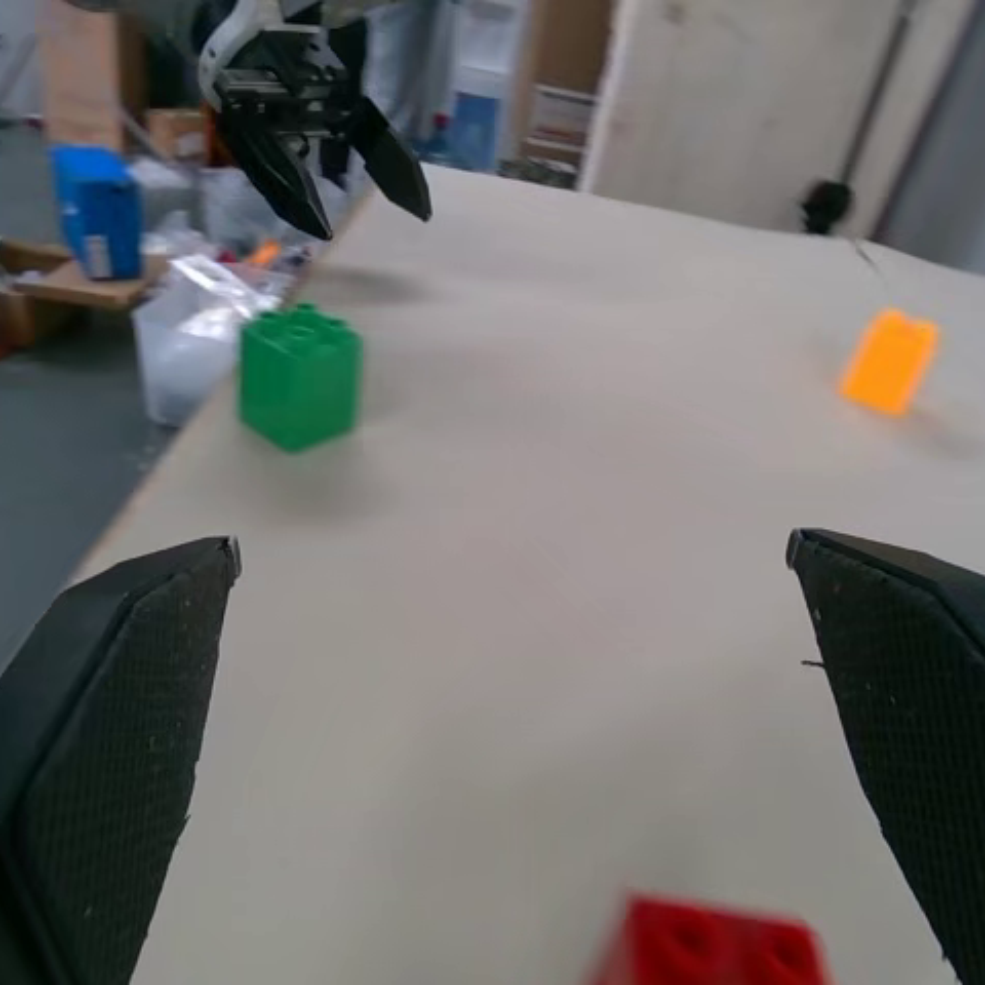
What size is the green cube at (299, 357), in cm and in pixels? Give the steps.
Real span ≈ 5.2 cm
Edge pixels: (299, 306), (299, 450)
Apparent span = 450 - 306 = 144 px
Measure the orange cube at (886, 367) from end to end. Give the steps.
Real span ≈ 4.6 cm
Edge pixels: (868, 405), (910, 321)
Apparent span = √((910 - 868)² + (405 - 321)²) = 94 px
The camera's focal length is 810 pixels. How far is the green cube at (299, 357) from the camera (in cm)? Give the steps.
Depth = focal length × real span / apparent span = 810 × 5.2 / 144 = 29.2 cm
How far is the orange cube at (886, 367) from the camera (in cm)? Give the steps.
Depth = focal length × real span / apparent span = 810 × 4.6 / 94 = 39.6 cm
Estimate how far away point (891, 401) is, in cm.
40.9
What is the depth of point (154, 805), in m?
0.07
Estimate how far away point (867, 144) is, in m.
1.09
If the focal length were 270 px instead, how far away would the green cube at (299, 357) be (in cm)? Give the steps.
Depth = focal length × real span / apparent span = 270 × 5.2 / 144 = 9.8 cm
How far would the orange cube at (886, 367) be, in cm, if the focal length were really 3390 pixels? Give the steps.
Depth = focal length × real span / apparent span = 3390 × 4.6 / 94 = 165.9 cm
